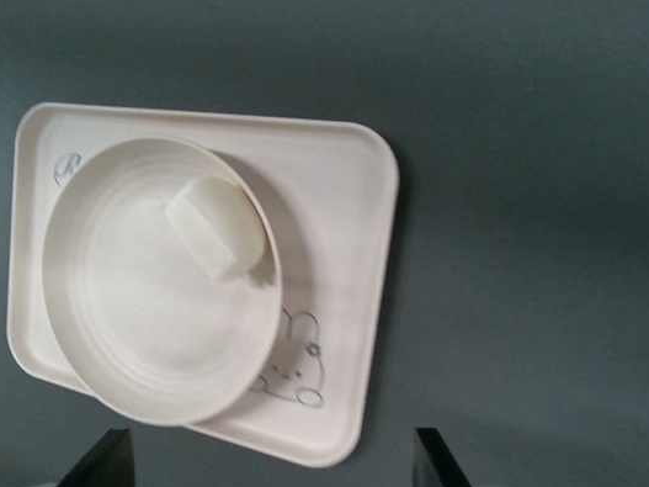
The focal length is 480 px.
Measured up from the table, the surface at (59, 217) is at 0.9 in.
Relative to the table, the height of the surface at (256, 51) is 0.0 in.
